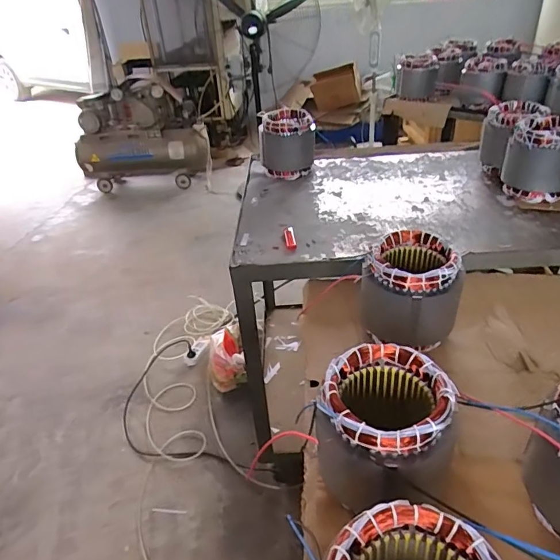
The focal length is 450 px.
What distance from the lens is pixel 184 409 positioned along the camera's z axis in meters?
1.78

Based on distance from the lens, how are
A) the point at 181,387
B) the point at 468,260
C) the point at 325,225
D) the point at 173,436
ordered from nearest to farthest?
the point at 468,260
the point at 325,225
the point at 173,436
the point at 181,387

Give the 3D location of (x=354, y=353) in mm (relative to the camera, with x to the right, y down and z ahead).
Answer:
(90, 90, 549)

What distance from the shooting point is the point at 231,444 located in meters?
1.63

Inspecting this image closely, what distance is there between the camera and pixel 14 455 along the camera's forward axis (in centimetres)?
168.7

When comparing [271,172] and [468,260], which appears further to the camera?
[271,172]

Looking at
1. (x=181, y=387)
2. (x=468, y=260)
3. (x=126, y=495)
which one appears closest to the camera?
(x=468, y=260)

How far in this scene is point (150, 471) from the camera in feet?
5.02

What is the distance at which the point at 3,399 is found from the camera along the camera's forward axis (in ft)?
6.29

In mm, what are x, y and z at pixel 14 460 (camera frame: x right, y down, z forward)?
(-975, 665, 1665)

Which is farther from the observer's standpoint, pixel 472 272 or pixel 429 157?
pixel 429 157

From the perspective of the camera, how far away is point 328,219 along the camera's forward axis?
112.3cm

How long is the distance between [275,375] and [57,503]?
2.695ft

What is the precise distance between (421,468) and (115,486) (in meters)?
1.36

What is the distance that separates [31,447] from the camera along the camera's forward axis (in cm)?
171.4

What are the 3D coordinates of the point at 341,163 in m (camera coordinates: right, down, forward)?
(0.201, -0.379, 1.474)

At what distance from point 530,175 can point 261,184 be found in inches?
28.07

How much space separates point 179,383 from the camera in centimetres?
186.4

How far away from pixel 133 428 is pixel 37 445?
368 millimetres

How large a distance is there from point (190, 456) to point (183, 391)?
31.6cm

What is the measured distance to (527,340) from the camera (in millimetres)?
773

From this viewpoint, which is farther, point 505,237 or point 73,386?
point 73,386

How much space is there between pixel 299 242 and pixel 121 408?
1.17 metres
